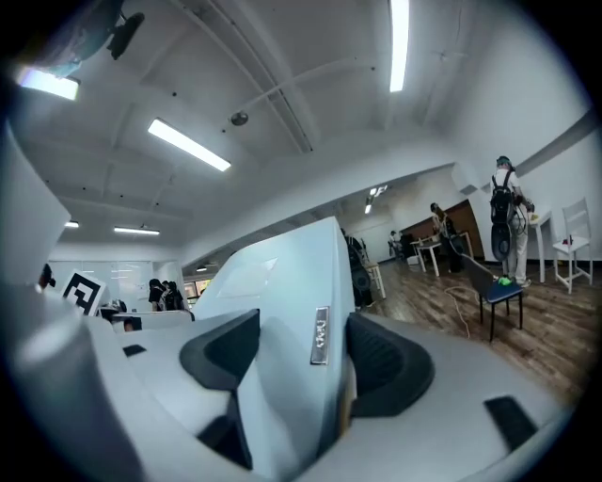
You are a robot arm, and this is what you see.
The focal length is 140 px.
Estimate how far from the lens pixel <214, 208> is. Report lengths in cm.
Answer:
383.2 cm.
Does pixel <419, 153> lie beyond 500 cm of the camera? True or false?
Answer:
False.
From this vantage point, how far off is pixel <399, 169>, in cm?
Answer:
225.8 cm.
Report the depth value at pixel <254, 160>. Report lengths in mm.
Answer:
2987 mm.
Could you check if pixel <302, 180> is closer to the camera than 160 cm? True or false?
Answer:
False.
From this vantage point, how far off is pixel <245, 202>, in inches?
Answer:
135.0 in.
